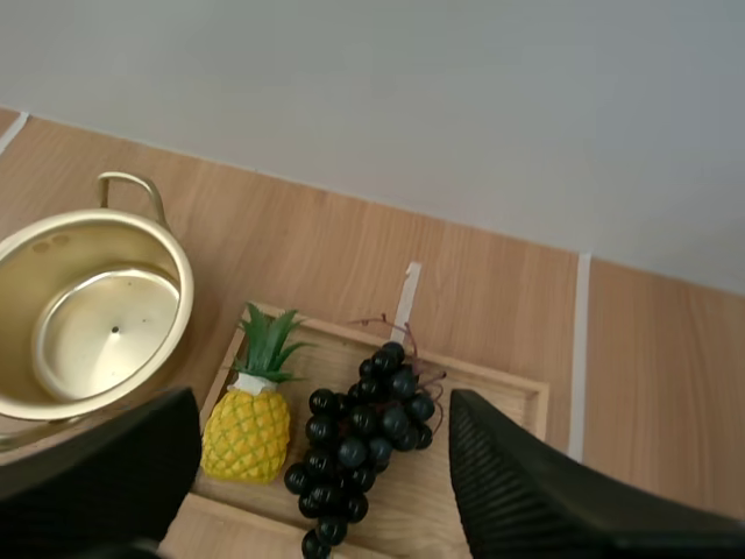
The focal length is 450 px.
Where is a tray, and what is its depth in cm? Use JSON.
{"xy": [412, 521], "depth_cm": 33.2}
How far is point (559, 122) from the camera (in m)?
0.324
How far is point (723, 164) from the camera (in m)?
0.320
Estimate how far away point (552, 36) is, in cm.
27.2
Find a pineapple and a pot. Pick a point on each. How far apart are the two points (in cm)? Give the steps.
Pineapple: at (247, 431), depth ≈ 29.9 cm
Pot: at (97, 282), depth ≈ 39.1 cm
Difference in the image plane ≈ 18.7 cm
Depth difference = 39.1 - 29.9 = 9.2 cm
Straight-line distance = √(difference in the image plane² + depth difference²) = √(18.7² + 9.2²) = 20.8 cm
